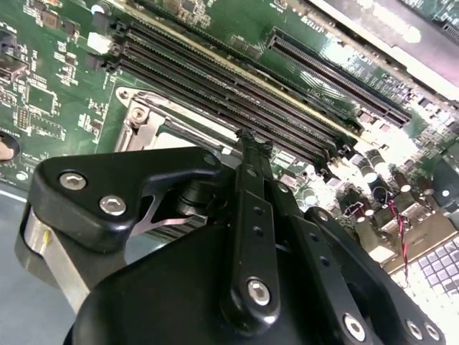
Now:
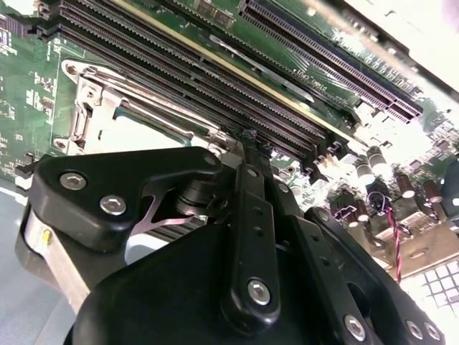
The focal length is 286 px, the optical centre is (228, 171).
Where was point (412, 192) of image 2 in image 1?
[409, 187]
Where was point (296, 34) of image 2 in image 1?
[312, 61]
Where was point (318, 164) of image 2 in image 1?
[330, 165]
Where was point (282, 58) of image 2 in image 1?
[299, 80]
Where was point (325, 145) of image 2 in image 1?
[336, 149]
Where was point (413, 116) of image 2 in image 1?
[404, 122]
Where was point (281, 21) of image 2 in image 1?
[301, 52]
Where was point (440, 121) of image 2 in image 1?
[425, 126]
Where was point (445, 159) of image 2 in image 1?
[432, 157]
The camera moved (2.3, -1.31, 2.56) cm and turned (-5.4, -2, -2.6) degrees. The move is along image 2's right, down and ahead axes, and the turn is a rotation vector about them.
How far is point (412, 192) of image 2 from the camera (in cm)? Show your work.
Same point in image 1: (409, 187)
Lens distortion: small
Without the rotation = (409, 187) rotated by (5.4, 2, 2.6) degrees = (423, 169)
Disparity in y = 169 - 192 = -23 px
Pixels from centre = 169 - 171 = -2 px
Depth = (focal length * move down - pixels from centre * move ahead) / disparity = (286 * (-1.31) - (-2) * 2.56) / (-23) = (-374.66 - (-5.12)) / (-23) = -369.54 / (-23) = 16.1 cm
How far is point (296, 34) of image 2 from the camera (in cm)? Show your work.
Same point in image 1: (312, 61)
Lens distortion: small
Without the rotation = (312, 61) rotated by (5.4, 2, 2.6) degrees = (333, 32)
Disparity in x = 333 - 296 = 37 px
Pixels from centre = 333 - 228 = 105 px
Depth = (focal length * move right - pixels from centre * move ahead) / disparity = (286 * 2.3 - 105 * 2.56) / 37 = (657.8 - 268.8) / 37 = 389 / 37 = 10.5 cm
